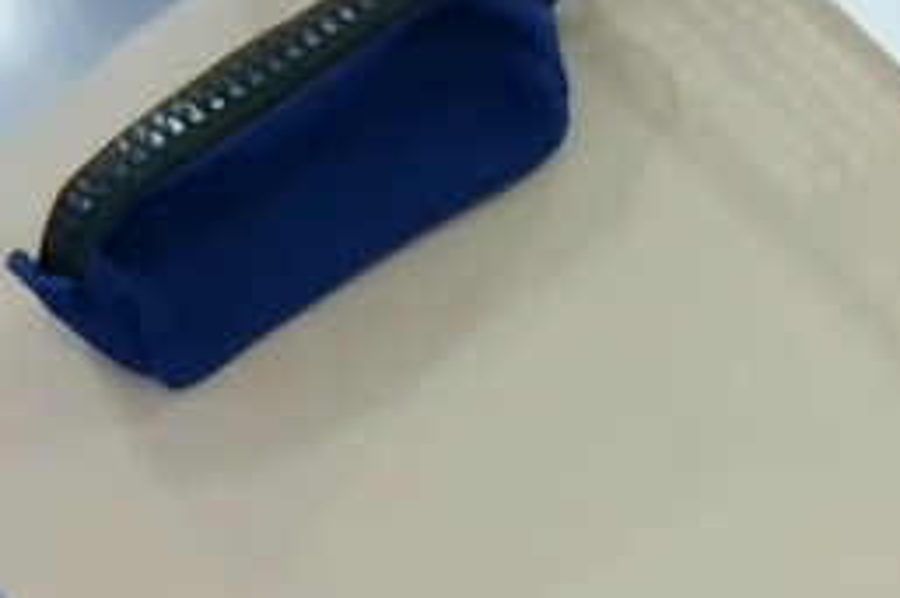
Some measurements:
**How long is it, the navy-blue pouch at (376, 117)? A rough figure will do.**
8 inches

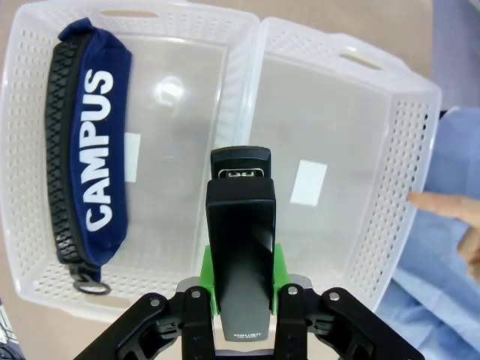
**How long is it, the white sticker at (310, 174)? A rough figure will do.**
2 inches

